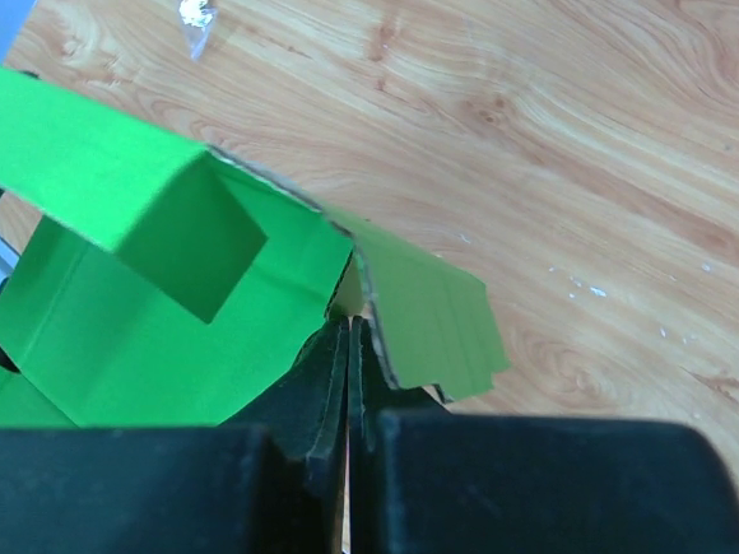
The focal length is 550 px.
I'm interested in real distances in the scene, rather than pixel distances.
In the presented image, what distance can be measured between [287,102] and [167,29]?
5.12 inches

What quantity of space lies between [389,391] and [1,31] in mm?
589

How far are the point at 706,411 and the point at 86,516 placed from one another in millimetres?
318

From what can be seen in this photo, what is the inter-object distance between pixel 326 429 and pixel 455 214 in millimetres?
269

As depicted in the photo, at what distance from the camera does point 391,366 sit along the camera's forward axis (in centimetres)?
10.8

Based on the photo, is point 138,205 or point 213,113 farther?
point 213,113

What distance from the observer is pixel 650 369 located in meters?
0.29

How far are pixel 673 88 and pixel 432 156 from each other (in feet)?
0.45

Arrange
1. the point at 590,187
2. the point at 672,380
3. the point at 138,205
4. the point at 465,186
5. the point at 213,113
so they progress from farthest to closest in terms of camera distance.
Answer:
the point at 213,113 > the point at 465,186 > the point at 590,187 > the point at 672,380 > the point at 138,205

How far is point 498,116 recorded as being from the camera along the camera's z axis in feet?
1.09

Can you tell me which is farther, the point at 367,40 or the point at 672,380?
the point at 367,40

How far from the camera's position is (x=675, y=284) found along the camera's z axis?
0.962 feet

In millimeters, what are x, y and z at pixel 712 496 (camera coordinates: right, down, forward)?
(20, 13, 32)

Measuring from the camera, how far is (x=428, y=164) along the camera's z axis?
1.120 ft

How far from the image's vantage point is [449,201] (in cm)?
33.5

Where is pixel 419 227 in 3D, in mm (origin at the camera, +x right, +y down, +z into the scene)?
(31, -31, 339)

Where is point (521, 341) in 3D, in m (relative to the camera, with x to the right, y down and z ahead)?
(0.086, 0.037, 0.313)

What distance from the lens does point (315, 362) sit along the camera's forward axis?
0.360 ft

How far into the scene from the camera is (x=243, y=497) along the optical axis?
3.4cm

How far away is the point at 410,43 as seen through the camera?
0.35m

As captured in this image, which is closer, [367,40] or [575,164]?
[575,164]

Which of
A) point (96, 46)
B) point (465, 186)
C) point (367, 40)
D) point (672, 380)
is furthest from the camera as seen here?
point (96, 46)

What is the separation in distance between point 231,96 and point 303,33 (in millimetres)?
68
